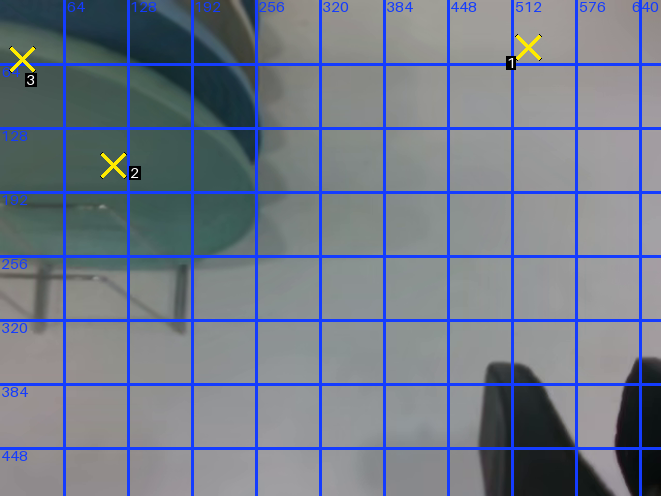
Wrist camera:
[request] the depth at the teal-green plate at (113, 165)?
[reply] 12.1 in
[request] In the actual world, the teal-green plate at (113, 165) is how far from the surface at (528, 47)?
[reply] 12.4 in
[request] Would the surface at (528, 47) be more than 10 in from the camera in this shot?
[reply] Yes
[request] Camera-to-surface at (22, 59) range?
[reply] 9.0 in
